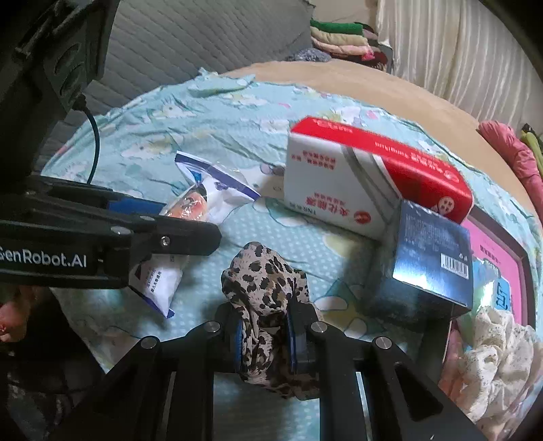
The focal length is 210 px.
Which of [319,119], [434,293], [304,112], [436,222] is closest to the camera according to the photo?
[434,293]

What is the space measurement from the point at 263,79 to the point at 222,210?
63.1cm

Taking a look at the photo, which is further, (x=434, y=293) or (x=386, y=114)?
(x=386, y=114)

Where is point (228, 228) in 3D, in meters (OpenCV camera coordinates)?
(-0.037, -0.004, 0.197)

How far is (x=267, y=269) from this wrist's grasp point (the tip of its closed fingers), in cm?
3.6

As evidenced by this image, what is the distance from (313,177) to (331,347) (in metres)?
0.142

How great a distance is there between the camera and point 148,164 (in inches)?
10.11

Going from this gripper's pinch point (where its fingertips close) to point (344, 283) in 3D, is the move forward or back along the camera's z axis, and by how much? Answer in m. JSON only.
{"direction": "forward", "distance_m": 0.039}

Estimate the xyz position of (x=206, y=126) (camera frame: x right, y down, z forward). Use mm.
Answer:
(-104, -180, 313)

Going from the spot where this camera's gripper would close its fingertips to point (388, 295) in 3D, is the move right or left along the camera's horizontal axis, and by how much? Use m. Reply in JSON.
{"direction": "right", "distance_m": 0.078}

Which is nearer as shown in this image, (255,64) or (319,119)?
(319,119)

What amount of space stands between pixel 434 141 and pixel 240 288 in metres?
0.540

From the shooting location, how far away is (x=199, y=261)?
0.581 feet

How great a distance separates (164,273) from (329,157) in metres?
0.143

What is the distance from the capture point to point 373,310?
14.0cm

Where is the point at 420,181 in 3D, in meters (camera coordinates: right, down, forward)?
(0.121, -0.040, 0.131)

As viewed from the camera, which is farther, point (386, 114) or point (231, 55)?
point (231, 55)

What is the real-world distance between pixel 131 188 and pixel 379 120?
499 mm

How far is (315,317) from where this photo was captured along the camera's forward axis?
8.6cm

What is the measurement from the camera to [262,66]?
0.686 meters

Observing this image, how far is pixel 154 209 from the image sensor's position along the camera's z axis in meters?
0.129

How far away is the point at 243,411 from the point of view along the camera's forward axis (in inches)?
4.05

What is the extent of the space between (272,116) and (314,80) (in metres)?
0.379

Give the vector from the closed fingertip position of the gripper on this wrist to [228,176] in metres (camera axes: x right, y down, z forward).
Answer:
(-0.028, -0.075, 0.008)

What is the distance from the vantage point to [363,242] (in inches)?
7.55

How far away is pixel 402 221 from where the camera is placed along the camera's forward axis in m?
0.125

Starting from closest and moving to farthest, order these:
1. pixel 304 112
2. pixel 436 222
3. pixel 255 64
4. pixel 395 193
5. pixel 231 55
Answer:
pixel 436 222
pixel 395 193
pixel 304 112
pixel 231 55
pixel 255 64
